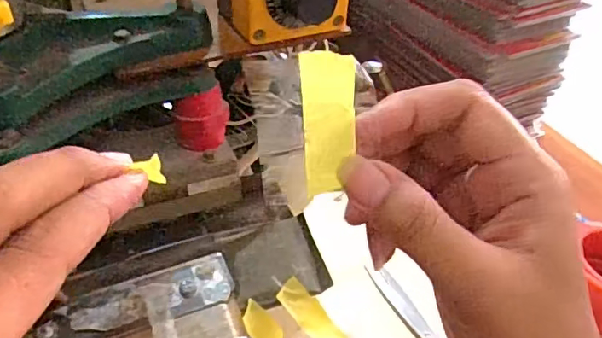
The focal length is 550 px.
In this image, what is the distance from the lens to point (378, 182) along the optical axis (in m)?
0.211

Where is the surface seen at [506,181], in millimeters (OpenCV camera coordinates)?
(81, 5, 213)

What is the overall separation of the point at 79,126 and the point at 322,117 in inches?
7.06

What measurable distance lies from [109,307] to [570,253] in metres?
0.178

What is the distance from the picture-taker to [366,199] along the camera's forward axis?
0.697 feet

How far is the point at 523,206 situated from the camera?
0.688 ft

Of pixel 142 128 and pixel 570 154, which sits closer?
pixel 142 128

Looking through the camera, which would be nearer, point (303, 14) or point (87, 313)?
point (87, 313)

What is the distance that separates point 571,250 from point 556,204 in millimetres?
20

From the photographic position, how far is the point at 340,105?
0.677ft

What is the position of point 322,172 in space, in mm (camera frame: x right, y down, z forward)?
(9, 2, 215)

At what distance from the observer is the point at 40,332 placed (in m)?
0.194

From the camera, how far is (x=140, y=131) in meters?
0.348

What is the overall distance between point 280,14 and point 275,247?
160mm

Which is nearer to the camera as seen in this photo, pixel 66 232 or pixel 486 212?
pixel 66 232

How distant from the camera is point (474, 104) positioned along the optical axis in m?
0.215

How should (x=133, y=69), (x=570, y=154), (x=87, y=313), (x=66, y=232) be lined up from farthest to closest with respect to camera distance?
(x=570, y=154), (x=133, y=69), (x=87, y=313), (x=66, y=232)

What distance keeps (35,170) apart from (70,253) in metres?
0.027

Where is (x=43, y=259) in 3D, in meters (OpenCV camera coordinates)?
(-0.071, 0.025, 0.151)

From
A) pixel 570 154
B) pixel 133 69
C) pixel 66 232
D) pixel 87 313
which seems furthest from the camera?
pixel 570 154

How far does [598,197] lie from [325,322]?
0.414m

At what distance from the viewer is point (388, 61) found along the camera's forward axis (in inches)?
28.74

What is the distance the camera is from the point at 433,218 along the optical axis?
203mm
